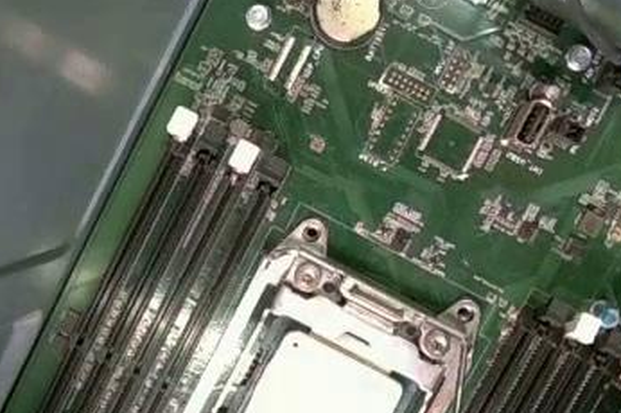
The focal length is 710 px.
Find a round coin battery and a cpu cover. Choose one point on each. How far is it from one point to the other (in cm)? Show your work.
Round coin battery: pixel (347, 8), depth: about 21.6 cm
Cpu cover: pixel (435, 331), depth: about 22.4 cm
Gap across the image: about 10.3 cm
Depth gap = 22.4 - 21.6 = 0.8 cm
Straight-line distance = sqrt(gap across the image^2 + depth gap^2) = sqrt(10.3^2 + 0.8^2) = 10.3 cm
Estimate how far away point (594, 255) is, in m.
0.23
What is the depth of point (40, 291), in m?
0.21
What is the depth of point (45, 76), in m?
0.14
